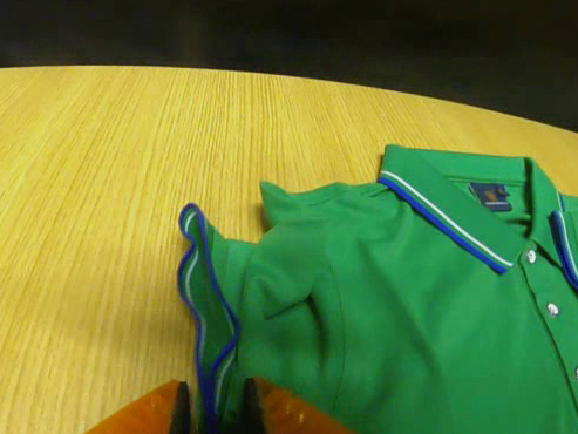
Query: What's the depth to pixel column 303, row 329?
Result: 157mm
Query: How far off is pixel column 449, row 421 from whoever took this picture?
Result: 131mm
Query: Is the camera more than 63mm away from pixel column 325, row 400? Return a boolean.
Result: true
